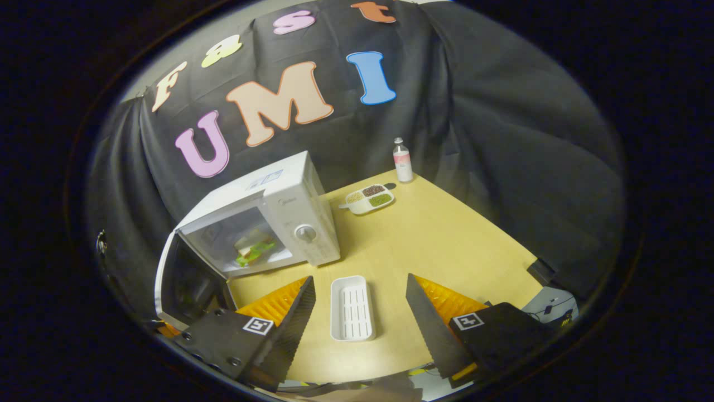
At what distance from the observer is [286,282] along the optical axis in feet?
1.262

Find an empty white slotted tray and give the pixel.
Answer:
(351, 308)

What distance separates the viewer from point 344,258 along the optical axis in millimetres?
412

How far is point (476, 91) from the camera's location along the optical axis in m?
0.470

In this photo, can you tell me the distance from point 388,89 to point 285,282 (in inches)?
32.26

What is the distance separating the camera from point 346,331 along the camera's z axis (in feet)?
0.774

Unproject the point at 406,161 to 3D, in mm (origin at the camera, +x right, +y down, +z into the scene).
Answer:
(164, -173, 569)

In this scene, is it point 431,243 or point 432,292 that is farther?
point 431,243

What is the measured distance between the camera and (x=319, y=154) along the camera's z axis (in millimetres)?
640

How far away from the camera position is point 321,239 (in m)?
0.353

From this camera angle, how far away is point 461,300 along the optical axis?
8.5cm

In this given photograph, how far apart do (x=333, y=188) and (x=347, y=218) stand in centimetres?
22.9

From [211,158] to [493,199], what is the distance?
1291 mm

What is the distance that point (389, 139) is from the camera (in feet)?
2.183

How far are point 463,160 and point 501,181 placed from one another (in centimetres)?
22.8

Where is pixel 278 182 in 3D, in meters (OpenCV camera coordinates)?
(-0.147, -0.049, 0.302)

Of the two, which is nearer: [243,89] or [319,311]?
[319,311]

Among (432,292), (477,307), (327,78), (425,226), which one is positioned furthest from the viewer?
(327,78)

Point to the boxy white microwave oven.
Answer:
[262,218]
